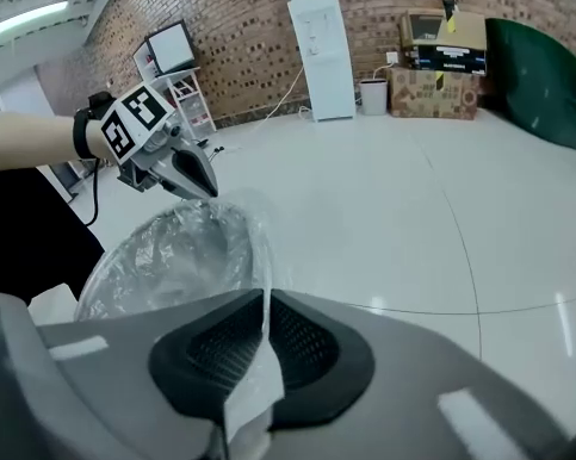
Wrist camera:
Q: Pixel (230,157) and pixel (251,122): which one is nearer to the camera?
A: Pixel (230,157)
Q: Pixel (135,74) — depth? Round it. Don't use digits.
A: One hundred forty-one centimetres
Q: depth of pixel (211,130)
Round it. Don't use digits.
A: One hundred seventy-five centimetres
Q: What is the distance between pixel (419,157) and pixel (251,122), measured point to point? Round it. Don't use digits.
A: One hundred sixty-six centimetres
Q: depth of pixel (419,157)
Round it. Don't use digits.
A: Sixty-six centimetres
